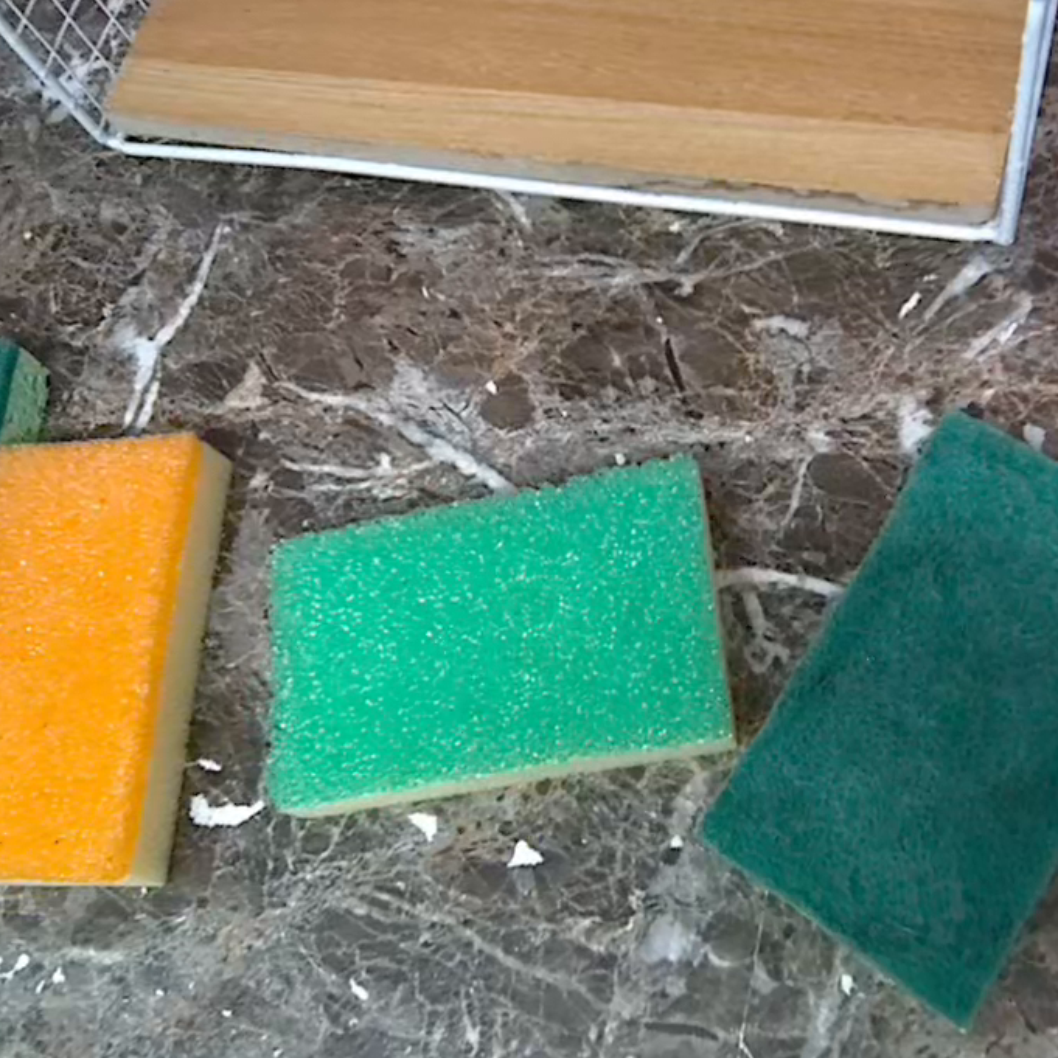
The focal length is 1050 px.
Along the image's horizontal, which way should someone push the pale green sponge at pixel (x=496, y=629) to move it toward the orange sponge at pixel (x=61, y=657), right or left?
left
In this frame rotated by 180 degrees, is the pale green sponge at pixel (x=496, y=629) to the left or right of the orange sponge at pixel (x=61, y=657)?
left
